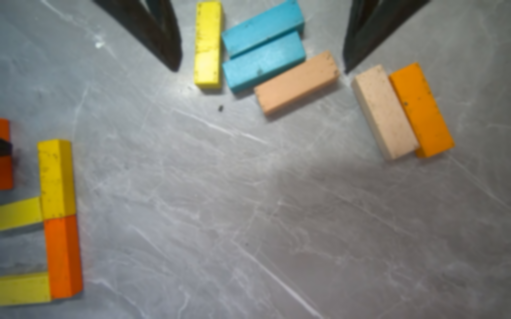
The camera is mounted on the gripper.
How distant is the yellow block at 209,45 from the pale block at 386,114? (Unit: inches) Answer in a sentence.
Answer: It comes to 8 inches.
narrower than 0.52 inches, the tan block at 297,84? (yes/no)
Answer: no
